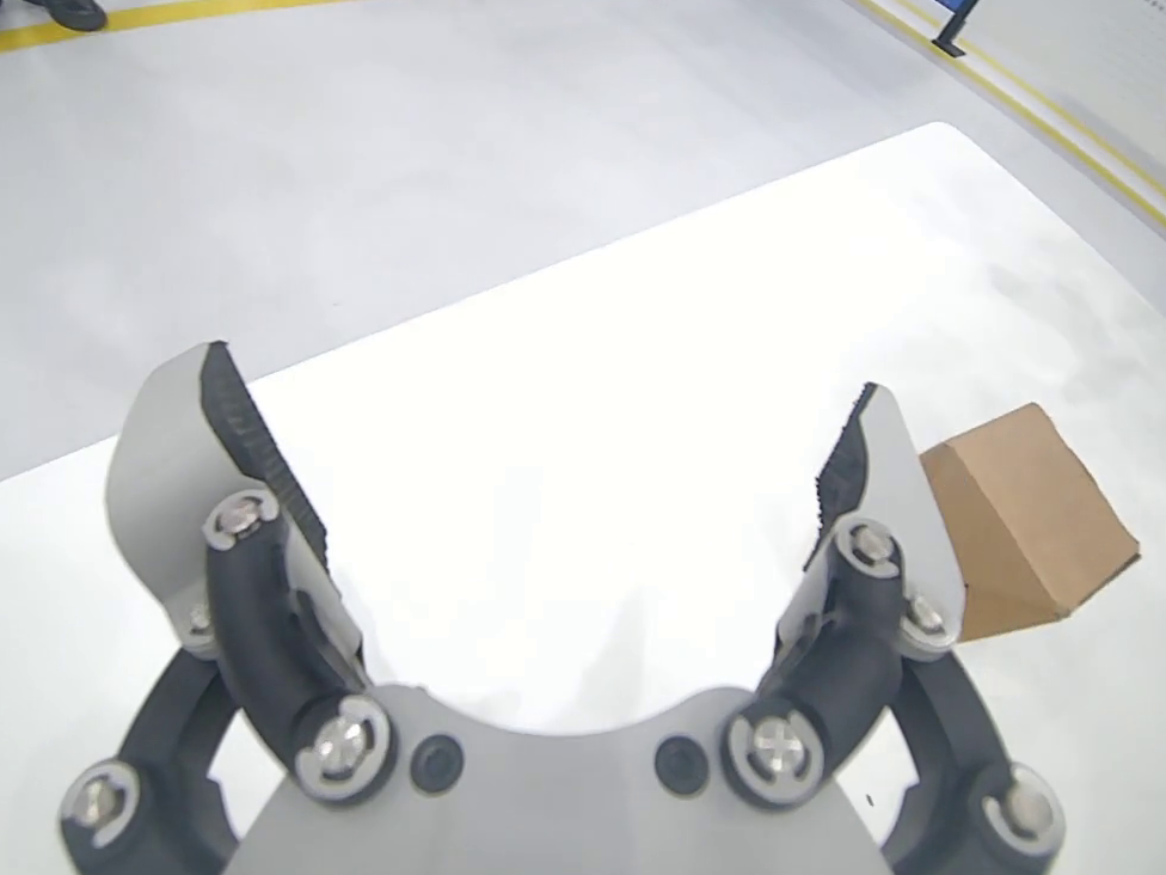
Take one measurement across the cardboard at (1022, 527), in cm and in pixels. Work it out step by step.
Physical span ≈ 8.5 cm
Edges: (978, 428), (1062, 618)
Apparent span = √((1062 - 978)² + (618 - 428)²) = 208 px
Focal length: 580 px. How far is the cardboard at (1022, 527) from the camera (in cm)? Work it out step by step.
Distance = focal length × physical span / apparent span = 580 × 8.5 / 208 = 23.7 cm
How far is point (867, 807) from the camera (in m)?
0.232
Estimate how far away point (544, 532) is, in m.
0.260
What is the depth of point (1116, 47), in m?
2.097
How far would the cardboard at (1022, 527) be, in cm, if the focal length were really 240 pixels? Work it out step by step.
Distance = focal length × physical span / apparent span = 240 × 8.5 / 208 = 9.8 cm
